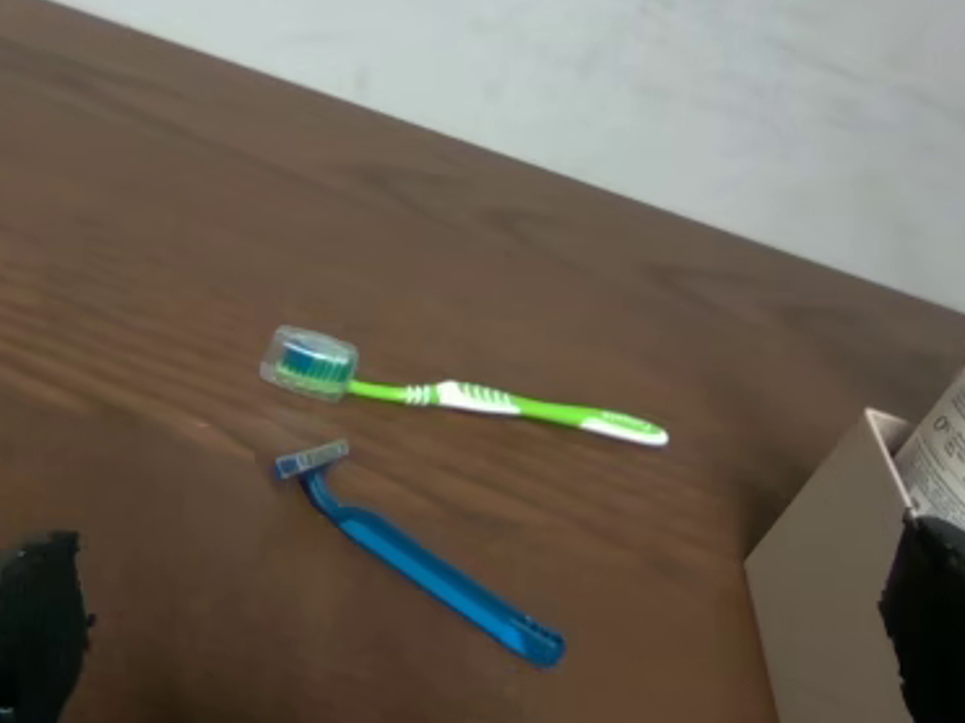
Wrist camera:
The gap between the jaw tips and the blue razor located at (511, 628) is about 20.4 cm.
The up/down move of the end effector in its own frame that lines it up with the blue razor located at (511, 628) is 15.8 cm down.
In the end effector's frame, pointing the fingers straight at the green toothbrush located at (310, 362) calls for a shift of 6.4 cm left and 11.1 cm down.
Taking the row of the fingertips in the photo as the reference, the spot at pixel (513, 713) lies below it.
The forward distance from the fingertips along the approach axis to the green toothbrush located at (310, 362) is 21.8 cm.
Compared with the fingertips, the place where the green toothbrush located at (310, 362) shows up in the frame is higher.
